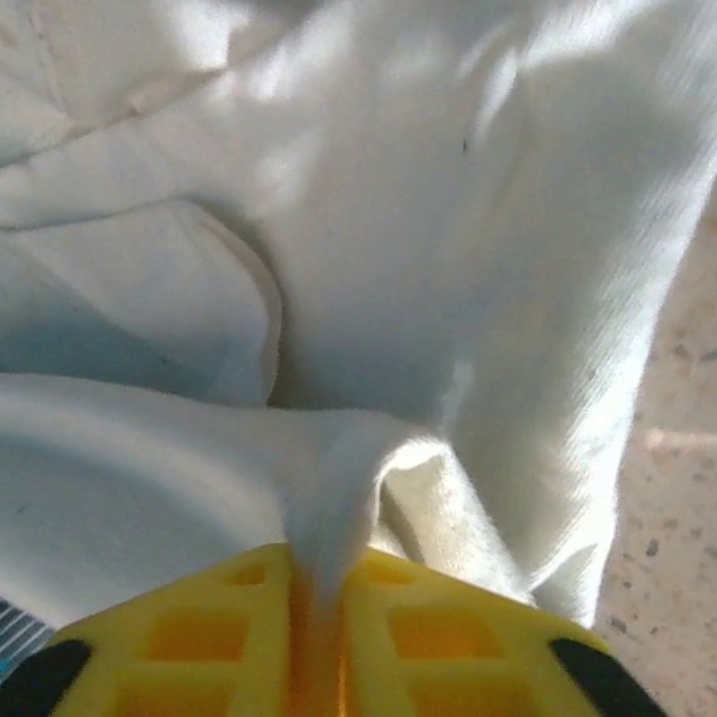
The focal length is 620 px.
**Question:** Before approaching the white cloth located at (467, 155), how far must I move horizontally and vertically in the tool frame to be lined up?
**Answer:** 2.4 centimeters to the right, then 5.6 centimeters up.

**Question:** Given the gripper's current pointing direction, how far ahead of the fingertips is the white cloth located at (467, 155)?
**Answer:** 3.2 centimeters.

